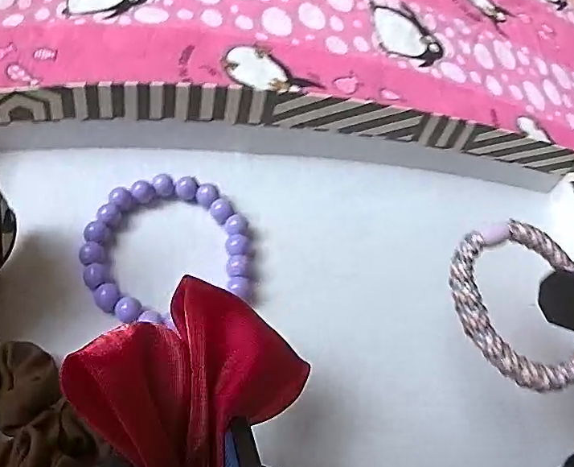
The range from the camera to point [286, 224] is twenty centimetres.
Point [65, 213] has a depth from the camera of eighteen centimetres.
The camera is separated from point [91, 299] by sixteen centimetres.
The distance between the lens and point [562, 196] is twenty-six centimetres.
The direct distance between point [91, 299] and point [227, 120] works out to nine centimetres.
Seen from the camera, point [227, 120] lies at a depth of twenty centimetres.
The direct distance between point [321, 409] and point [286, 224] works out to eight centimetres.
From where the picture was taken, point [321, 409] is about sixteen centimetres away.
